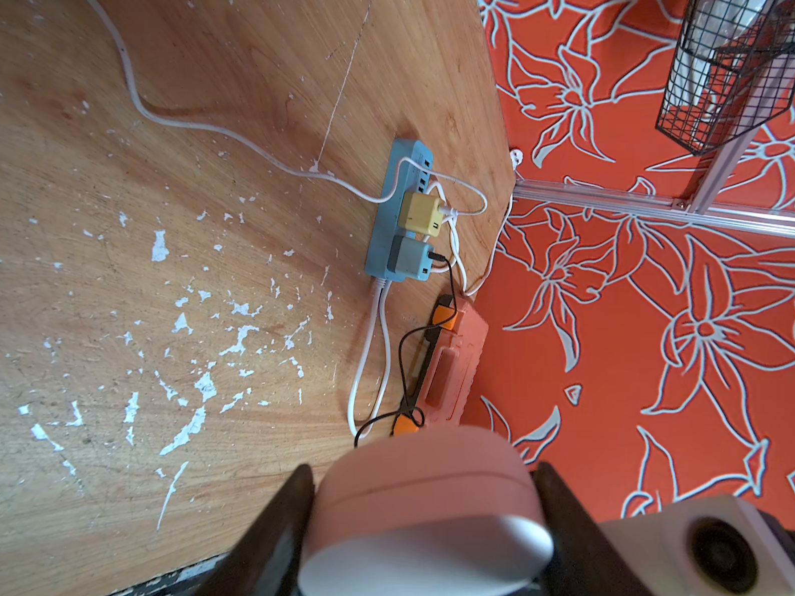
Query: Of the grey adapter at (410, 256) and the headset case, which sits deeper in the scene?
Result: grey adapter
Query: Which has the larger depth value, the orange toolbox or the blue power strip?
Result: orange toolbox
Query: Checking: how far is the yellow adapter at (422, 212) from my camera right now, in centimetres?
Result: 37.7
